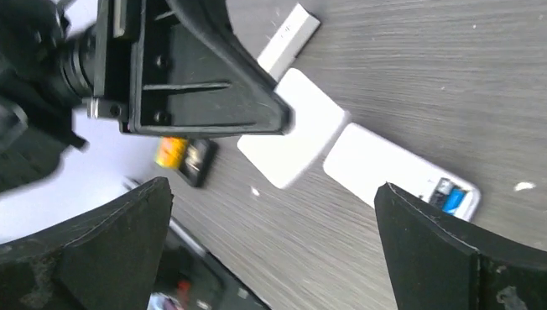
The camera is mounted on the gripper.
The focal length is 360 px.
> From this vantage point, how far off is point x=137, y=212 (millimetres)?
Around 114 mm.
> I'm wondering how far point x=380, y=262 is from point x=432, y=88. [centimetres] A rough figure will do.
I get 15 cm.
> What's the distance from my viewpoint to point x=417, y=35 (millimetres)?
Point x=417, y=35 sits about 320 mm away.
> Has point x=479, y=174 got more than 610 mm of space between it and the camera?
no
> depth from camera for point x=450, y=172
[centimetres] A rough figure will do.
It's roughly 27 cm from the lens.
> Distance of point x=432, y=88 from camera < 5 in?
no
